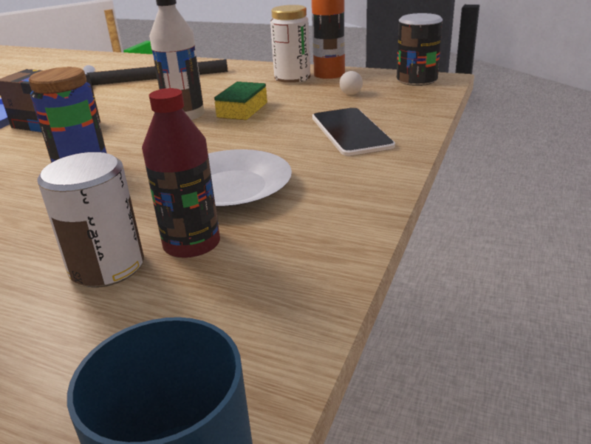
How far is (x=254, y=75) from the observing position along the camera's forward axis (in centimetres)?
110.0

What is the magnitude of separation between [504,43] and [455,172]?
1724 millimetres

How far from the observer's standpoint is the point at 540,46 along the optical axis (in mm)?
3511

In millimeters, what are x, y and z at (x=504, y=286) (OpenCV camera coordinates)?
(671, 208, 1793)

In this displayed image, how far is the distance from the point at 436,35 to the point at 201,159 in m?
0.597

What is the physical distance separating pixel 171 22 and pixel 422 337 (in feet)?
3.765

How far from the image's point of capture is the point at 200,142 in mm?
524

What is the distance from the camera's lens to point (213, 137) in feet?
2.744

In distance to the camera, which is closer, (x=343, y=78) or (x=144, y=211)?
(x=144, y=211)

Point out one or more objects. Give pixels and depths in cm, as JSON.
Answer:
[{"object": "phone", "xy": [352, 132], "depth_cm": 80.4}, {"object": "jar", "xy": [290, 44], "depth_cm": 99.1}]

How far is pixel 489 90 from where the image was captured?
3410 millimetres

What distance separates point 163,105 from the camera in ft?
1.637

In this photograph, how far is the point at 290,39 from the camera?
98.6 centimetres

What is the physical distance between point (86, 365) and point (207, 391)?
0.086 m

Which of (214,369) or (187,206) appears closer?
(214,369)

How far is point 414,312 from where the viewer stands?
1709 millimetres

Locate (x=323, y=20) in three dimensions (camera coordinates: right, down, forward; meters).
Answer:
(0.050, -0.361, 1.001)

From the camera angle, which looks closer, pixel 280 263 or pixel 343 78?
pixel 280 263
